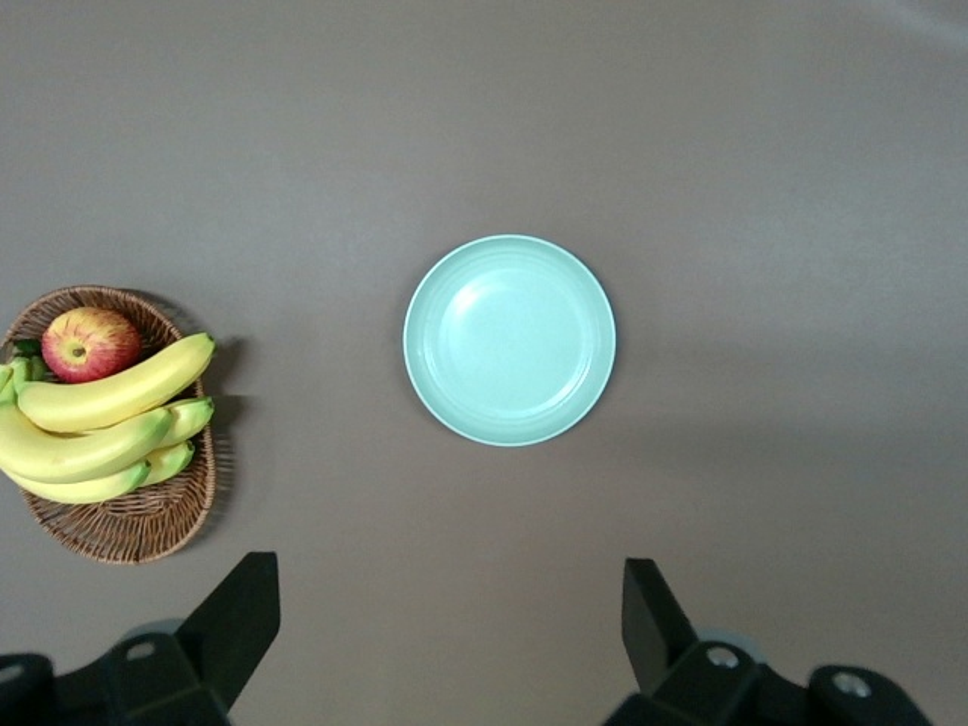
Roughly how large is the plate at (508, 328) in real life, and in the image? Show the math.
True size: about 19.9 cm
Opposite edges: (509, 235), (509, 445)
Apparent size = 445 - 235 = 210 px
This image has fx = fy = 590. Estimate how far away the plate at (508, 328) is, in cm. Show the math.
Depth = focal length * true size / apparent size = 590 * 19.9 / 210 = 55.9 cm
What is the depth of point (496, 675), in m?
0.623
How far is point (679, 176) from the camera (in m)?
0.549
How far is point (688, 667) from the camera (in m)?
0.103
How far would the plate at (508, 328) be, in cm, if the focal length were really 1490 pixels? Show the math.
Depth = focal length * true size / apparent size = 1490 * 19.9 / 210 = 141.2 cm
